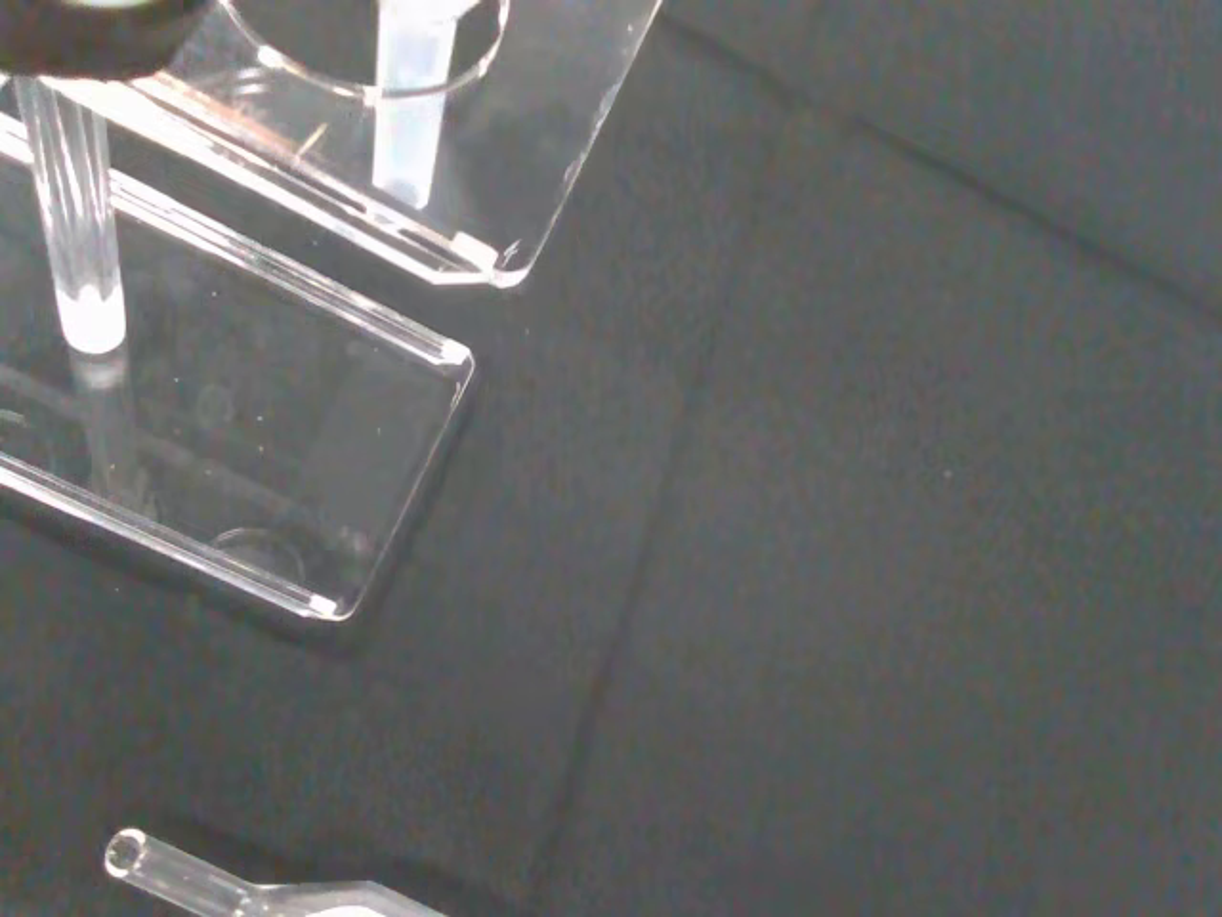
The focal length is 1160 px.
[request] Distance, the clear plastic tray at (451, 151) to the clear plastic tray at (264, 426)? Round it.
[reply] 19 centimeters
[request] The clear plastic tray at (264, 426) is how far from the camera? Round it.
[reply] 34 centimeters
